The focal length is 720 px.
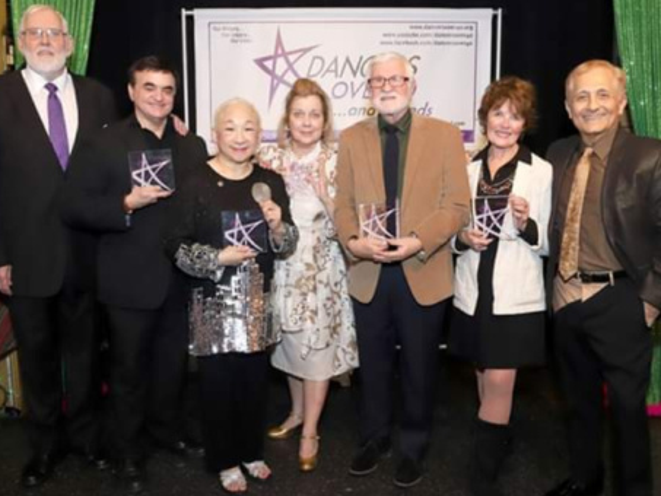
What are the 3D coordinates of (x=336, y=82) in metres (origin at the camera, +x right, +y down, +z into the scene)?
(0.03, -0.92, 3.99)

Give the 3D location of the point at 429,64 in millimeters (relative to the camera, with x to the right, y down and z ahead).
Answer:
(544, -1006, 3985)

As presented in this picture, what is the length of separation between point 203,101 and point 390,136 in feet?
5.29

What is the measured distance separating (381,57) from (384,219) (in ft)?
2.05

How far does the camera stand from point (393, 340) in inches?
112

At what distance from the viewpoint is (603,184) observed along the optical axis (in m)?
2.37

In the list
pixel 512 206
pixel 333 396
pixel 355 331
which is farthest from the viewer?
pixel 333 396

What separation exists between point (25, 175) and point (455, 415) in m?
2.29

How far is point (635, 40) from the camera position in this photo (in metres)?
3.38

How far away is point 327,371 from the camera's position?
2937 mm

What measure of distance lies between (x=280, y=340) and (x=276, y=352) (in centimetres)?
14

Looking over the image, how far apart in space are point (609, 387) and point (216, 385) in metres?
1.36

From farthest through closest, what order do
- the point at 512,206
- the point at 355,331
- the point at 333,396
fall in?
the point at 333,396 → the point at 355,331 → the point at 512,206

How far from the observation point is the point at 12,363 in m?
3.51

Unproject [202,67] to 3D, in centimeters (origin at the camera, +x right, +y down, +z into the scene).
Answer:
(-71, -99, 394)

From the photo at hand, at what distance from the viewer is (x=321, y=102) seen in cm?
280

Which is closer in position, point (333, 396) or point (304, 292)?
point (304, 292)

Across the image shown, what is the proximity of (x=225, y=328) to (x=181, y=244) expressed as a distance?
1.13ft

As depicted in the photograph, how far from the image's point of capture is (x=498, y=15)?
398cm

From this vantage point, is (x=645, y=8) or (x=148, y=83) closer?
(x=148, y=83)

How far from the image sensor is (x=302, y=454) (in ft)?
9.79

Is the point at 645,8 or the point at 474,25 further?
the point at 474,25

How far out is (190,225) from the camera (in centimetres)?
250
